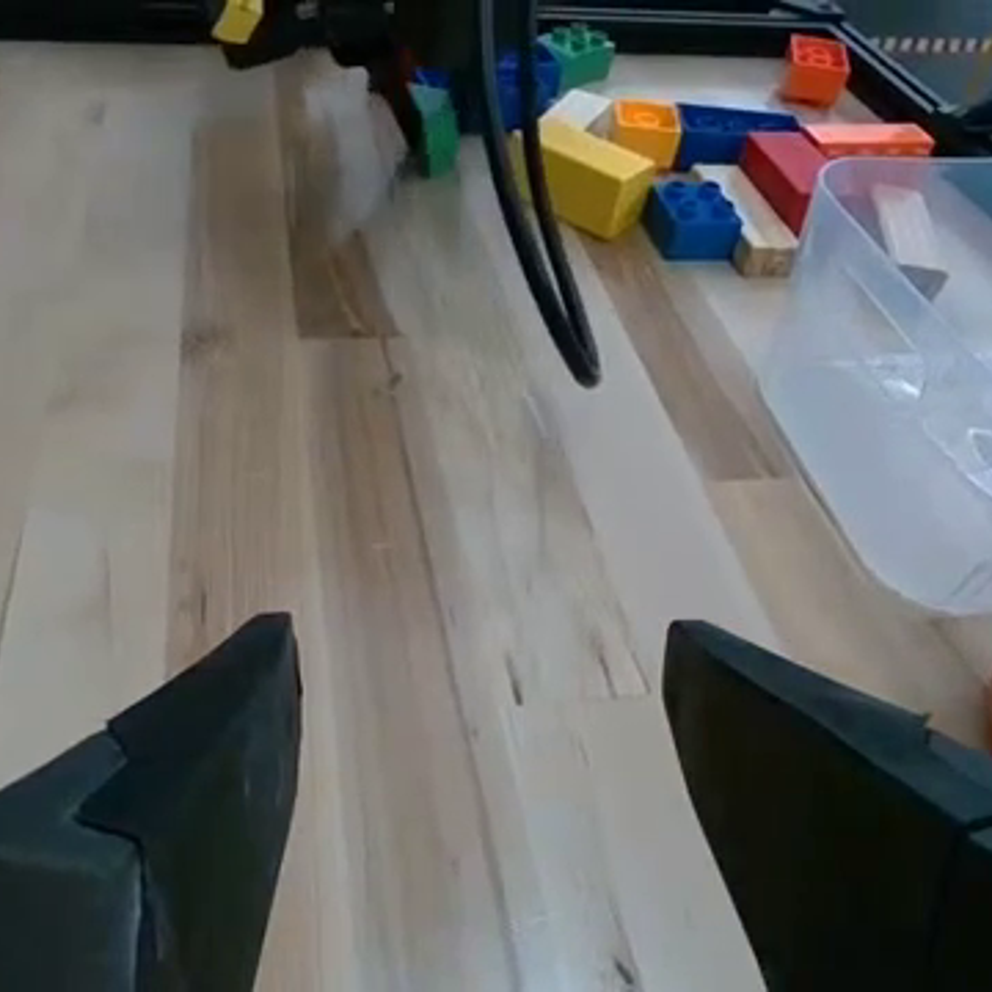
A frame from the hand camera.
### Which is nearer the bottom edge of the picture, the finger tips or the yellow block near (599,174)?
The finger tips are closer to the bottom edge than the yellow block near (599,174).

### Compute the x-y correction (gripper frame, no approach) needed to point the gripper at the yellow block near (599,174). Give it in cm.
Move the gripper 7.6 centimeters to the right and 5.2 centimeters up.

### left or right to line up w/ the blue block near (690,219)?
That's right.

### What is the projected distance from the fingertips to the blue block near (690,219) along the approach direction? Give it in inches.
Roughly 12.4 inches ahead of the tips.

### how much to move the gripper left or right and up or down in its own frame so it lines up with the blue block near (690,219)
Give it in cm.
Aligning the claw with the blue block near (690,219) in the tool frame takes 11.5 centimeters to the right and 3.4 centimeters up.

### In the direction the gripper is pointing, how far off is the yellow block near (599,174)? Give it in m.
Estimated 0.327 meters.

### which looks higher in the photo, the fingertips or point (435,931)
In the photo, the fingertips appear higher than point (435,931).

